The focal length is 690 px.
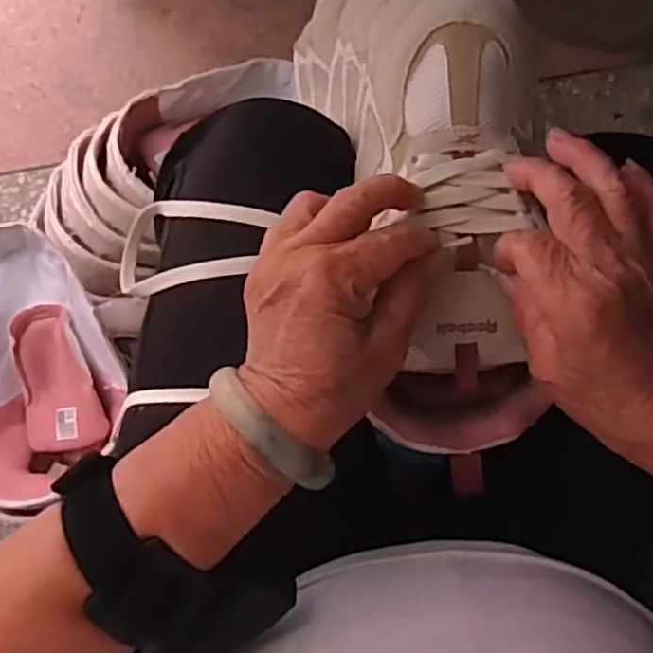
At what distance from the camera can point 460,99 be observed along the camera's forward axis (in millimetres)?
324

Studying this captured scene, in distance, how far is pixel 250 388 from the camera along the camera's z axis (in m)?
0.290

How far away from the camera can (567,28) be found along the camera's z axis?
775 millimetres

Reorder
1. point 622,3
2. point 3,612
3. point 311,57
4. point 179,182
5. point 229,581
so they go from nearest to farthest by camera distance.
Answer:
point 3,612 → point 229,581 → point 179,182 → point 311,57 → point 622,3

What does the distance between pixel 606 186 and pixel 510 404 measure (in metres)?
0.121

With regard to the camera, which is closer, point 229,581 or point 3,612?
point 3,612

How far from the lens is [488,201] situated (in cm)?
32.7

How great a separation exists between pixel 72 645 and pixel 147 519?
0.049 m

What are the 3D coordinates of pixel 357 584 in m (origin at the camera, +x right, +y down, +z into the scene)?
(0.017, 0.117, 0.338)

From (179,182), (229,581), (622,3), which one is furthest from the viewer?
(622,3)

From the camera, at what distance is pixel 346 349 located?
0.276 meters

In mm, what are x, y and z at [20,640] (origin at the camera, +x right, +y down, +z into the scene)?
(-104, 106, 264)

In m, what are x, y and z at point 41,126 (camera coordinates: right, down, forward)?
(-0.316, -0.230, 0.786)

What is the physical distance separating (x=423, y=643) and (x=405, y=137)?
23.2 centimetres

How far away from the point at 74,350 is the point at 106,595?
0.360m

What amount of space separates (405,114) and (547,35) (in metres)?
0.564

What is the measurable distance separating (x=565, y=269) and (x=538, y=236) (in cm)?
2.1

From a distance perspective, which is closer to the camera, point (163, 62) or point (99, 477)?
point (99, 477)

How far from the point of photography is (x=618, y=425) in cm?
28.2

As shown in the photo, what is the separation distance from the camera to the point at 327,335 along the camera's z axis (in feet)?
0.898

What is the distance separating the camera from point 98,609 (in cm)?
27.1

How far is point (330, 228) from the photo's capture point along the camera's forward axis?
29.1 centimetres

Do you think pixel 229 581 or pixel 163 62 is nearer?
pixel 229 581
